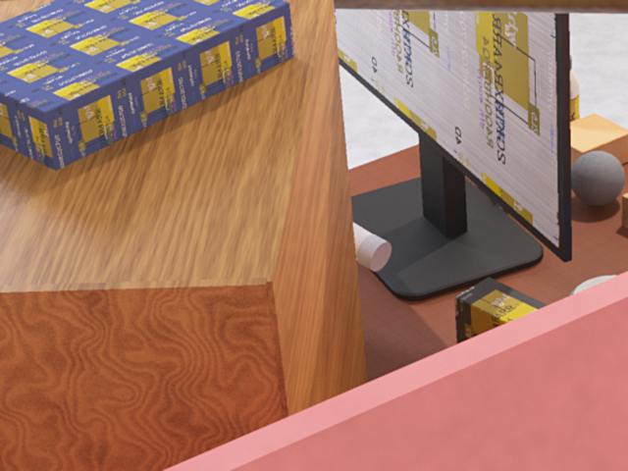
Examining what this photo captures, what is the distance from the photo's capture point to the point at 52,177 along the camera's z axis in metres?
1.036

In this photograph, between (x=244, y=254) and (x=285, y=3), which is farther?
(x=285, y=3)

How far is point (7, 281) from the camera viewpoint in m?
0.931

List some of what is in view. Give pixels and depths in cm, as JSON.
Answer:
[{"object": "monitor", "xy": [475, 127], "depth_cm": 153.9}]

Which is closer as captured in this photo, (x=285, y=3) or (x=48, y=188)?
(x=48, y=188)

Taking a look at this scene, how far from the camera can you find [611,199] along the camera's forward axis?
174.0cm

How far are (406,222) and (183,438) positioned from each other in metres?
0.815

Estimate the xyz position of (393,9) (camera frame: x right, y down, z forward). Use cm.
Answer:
(6.5, -18.4, 133.2)

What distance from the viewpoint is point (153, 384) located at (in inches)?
37.15

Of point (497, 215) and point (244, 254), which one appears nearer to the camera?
point (244, 254)

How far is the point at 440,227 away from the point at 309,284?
0.662 metres

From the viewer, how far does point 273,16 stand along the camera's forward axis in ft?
3.720

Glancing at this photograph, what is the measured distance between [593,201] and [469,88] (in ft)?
0.914

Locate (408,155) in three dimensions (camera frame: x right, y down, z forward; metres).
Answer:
(0.110, -0.093, 1.898)

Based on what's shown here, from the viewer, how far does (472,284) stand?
5.392 feet

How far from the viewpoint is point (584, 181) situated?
172.9 cm

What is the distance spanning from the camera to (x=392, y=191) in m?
1.806

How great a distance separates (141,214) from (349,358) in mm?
379
